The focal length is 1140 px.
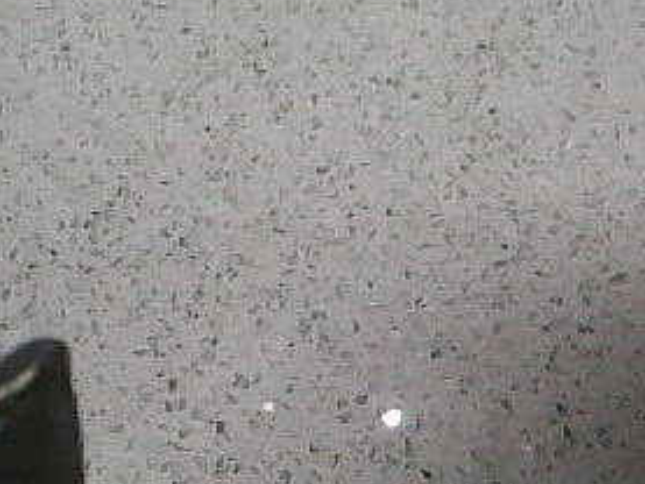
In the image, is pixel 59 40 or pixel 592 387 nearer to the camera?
pixel 592 387

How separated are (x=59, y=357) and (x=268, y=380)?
158 mm

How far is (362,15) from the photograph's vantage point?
0.296 metres

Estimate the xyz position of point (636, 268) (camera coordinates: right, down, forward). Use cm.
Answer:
(7.5, 0.7, 27.2)

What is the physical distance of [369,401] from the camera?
269mm

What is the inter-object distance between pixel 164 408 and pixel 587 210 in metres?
0.109

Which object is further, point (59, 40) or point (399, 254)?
point (59, 40)

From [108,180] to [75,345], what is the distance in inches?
1.58

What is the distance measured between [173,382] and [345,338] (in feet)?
0.132

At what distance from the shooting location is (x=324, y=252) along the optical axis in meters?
0.280

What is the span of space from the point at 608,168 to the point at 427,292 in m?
0.055

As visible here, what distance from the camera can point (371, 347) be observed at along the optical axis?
273mm

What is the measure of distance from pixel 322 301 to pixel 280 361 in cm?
1.7

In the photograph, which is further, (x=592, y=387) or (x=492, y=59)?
(x=492, y=59)

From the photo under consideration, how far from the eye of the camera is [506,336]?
10.64 inches

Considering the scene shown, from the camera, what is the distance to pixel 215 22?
11.77 inches

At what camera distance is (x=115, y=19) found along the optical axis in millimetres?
301

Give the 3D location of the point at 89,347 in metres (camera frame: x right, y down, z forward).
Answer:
(-0.053, 0.024, 0.278)

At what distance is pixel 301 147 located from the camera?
0.287 metres

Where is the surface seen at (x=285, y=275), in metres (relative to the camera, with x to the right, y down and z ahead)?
(-0.009, 0.008, 0.279)

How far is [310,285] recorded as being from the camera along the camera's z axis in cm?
27.8
